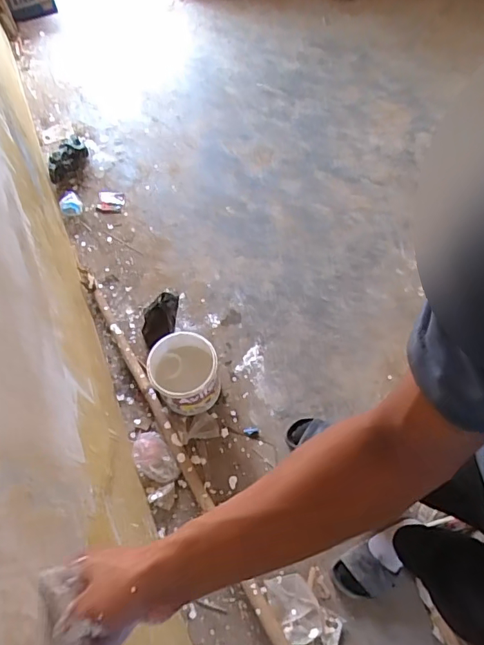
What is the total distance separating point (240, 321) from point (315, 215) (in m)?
0.500

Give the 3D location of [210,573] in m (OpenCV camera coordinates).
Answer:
(-0.027, 0.212, 0.399)

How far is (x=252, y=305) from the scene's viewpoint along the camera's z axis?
4.933ft

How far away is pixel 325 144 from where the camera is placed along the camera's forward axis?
178.6 centimetres

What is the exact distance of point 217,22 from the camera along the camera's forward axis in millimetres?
2128

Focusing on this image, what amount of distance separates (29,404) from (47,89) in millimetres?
1672

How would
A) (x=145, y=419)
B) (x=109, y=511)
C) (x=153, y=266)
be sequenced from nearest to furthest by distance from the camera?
(x=109, y=511) → (x=145, y=419) → (x=153, y=266)

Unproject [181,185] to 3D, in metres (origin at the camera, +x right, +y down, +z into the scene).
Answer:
(-0.222, -0.505, 1.700)

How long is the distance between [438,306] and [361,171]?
24.08 inches

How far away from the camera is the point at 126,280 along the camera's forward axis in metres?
1.523

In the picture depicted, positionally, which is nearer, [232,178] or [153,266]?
[153,266]

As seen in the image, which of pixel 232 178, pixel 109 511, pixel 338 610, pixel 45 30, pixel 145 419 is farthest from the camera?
pixel 45 30

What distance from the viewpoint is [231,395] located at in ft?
4.494

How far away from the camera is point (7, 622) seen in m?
0.393

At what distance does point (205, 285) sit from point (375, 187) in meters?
0.750

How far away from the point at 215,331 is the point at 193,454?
1.226 ft

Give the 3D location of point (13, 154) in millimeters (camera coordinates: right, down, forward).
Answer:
(-584, -428, 1182)

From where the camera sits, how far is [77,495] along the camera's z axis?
0.687 m

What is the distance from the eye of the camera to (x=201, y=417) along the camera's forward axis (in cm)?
132.9

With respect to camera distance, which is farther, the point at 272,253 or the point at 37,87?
the point at 37,87

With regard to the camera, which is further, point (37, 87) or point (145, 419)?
point (37, 87)

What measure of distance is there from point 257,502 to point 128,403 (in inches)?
40.39

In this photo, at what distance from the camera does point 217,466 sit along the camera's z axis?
127.8 cm
